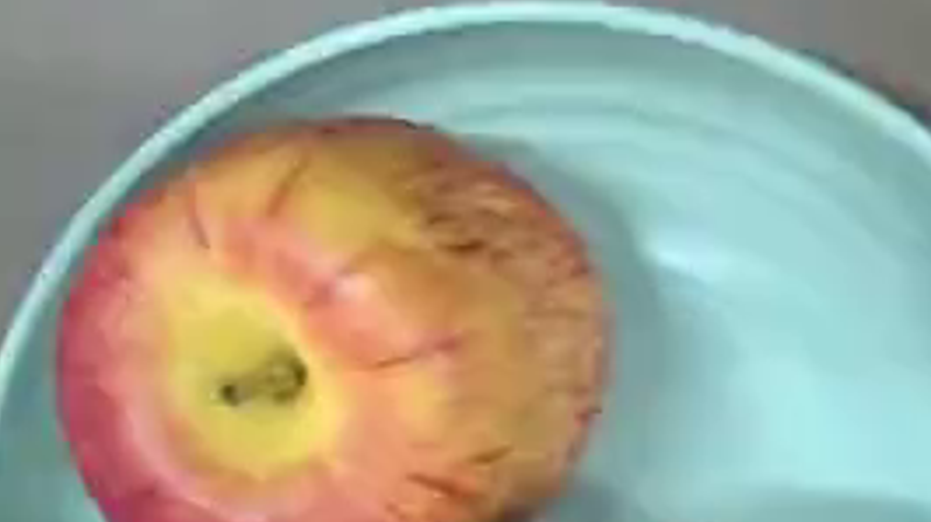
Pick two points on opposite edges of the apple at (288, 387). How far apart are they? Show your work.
Real size: about 7.2 cm
Edge pixels: (100, 510), (555, 215)
Apparent size = sqrt((555 - 100)^2 + (510 - 215)^2) = 542 px
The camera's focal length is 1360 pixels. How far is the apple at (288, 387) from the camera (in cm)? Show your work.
Depth = focal length * real size / apparent size = 1360 * 7.2 / 542 = 18.1 cm
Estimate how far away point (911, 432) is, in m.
0.21
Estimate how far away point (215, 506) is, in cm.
17.3
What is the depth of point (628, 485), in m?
0.22
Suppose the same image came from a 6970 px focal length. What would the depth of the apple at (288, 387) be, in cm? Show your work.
Depth = focal length * real size / apparent size = 6970 * 7.2 / 542 = 92.6 cm
